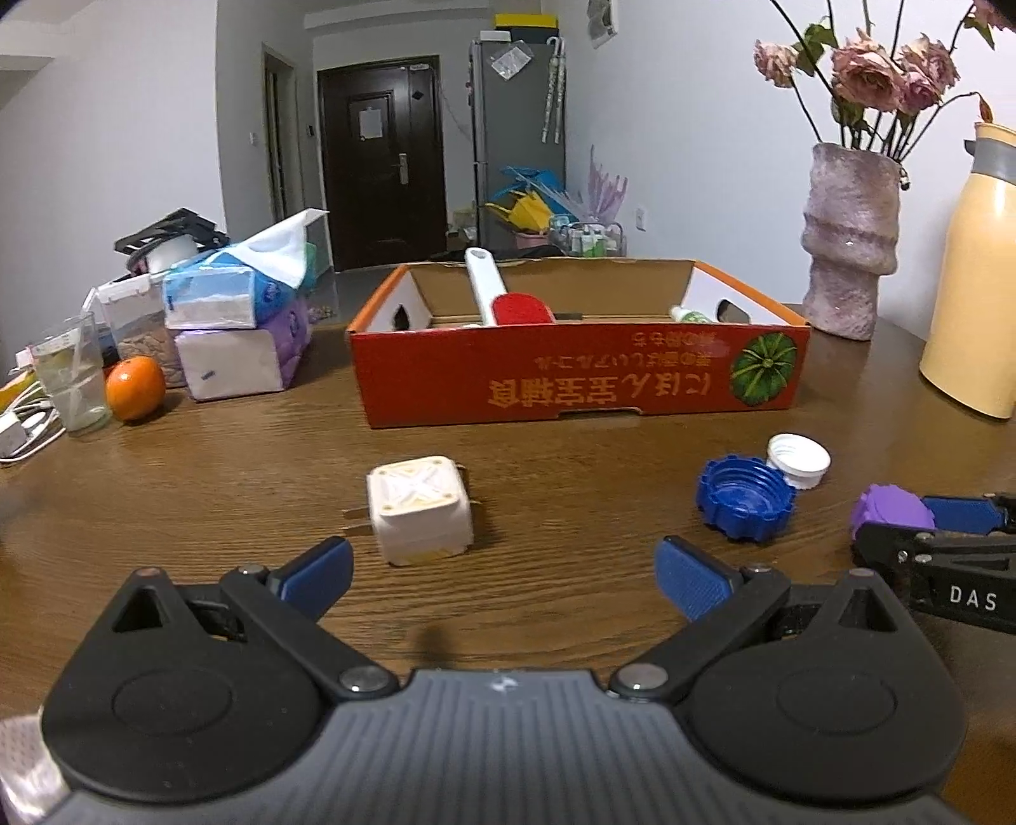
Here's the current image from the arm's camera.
1. The pink vase stays put while the tall grey fridge near [506, 107] is moved to it. Is that move closer to the camera or farther from the camera?
closer
2. Can you confirm whether the white container near [421, 516] is wider than 60mm? Return a boolean.
false
3. Which way along the image's horizontal axis does the purple cap near [883, 502] need to go to meet the white container near [421, 516]? Reply with left or right.
left
4. The purple cap near [883, 502] is the goal: which vertical direction on screen gets the pink vase there?
down
5. For the white container near [421, 516], the stationary target, which direction must the pink vase be moved horizontally in the image?
left
6. To bring the tall grey fridge near [506, 107] to the pink vase, is the motion to the right or to the left in the image?
right
7. would the tall grey fridge near [506, 107] travel farther from the camera or closer to it on its way to the white container near [421, 516]?
closer
8. How does the purple cap near [883, 502] compare with the pink vase in distance from the camera? Answer farther or closer.
closer
